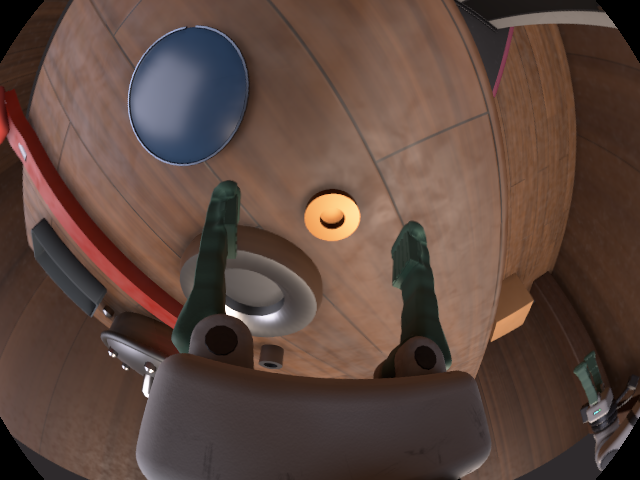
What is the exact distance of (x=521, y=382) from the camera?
127.3 centimetres

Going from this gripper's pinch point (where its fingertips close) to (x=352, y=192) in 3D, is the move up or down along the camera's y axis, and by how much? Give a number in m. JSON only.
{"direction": "up", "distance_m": 0.027}

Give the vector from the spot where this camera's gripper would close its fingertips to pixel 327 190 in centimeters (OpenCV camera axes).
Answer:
(0.5, -2.8, 4.5)

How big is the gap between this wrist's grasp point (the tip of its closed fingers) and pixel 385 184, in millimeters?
78

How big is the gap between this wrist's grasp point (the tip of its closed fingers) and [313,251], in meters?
0.093

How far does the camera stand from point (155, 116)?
5.09 inches

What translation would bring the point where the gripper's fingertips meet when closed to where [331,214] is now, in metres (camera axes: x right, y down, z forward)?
(0.009, -0.010, 0.063)

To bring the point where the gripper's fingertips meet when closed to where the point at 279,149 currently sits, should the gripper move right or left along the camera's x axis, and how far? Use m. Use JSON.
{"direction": "left", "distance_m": 0.033}

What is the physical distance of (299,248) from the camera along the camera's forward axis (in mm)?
221

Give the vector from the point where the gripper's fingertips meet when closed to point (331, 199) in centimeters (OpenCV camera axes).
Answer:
(0.8, -2.0, 4.2)

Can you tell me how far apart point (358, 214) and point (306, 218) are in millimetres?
45

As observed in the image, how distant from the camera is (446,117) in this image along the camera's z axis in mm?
139

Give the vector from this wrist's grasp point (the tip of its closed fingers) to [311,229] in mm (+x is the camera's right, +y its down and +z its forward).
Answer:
(-9, 4, 61)

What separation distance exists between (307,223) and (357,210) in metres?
0.045

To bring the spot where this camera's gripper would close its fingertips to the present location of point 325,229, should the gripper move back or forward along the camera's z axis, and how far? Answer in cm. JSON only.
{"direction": "forward", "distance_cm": 6.1}

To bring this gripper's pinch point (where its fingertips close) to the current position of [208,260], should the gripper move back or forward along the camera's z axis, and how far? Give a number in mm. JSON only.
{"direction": "back", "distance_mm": 60}

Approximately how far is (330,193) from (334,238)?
45 mm

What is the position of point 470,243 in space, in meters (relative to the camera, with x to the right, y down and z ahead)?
(0.179, 0.004, 0.219)

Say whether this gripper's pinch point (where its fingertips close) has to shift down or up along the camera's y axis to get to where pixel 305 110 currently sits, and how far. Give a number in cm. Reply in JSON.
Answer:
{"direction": "up", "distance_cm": 8.2}

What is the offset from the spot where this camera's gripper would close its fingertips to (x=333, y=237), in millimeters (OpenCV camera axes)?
(11, 11, 66)
